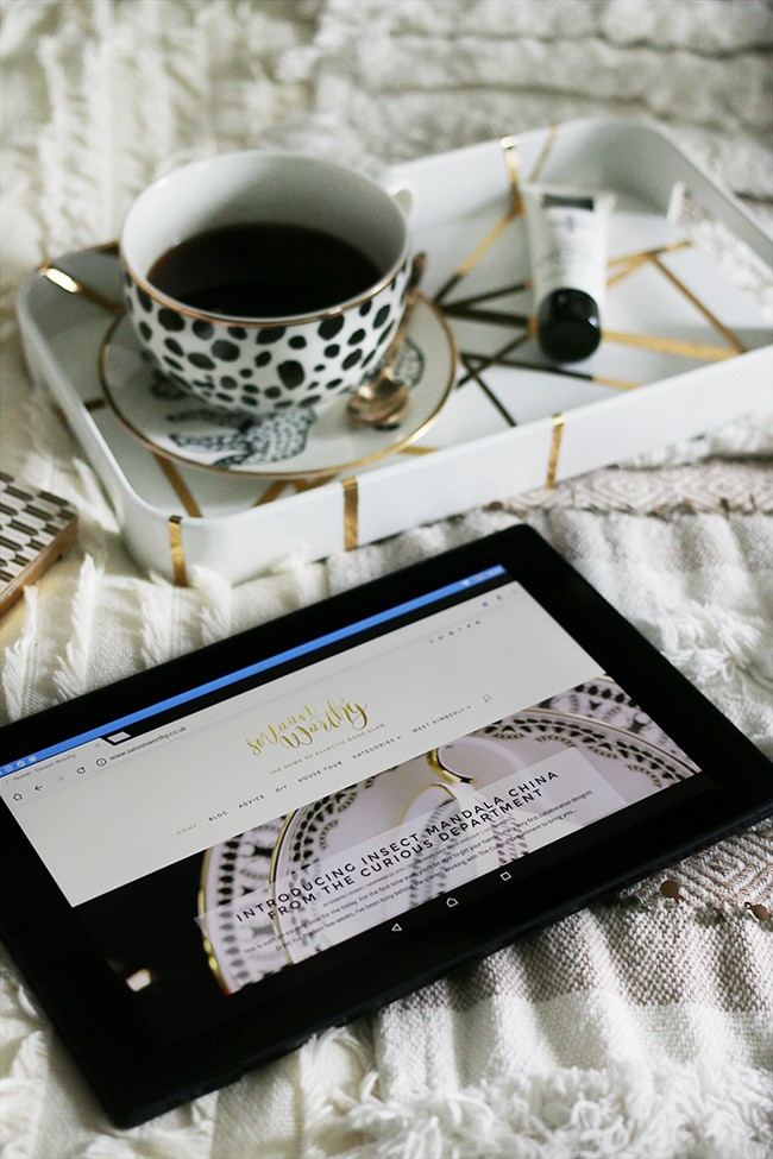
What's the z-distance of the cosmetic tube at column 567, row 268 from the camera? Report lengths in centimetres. It's 69.6 centimeters away.
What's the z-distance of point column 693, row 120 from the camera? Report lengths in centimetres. Maybe 82.2 centimeters.
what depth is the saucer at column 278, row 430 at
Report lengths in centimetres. About 64.8 centimeters.
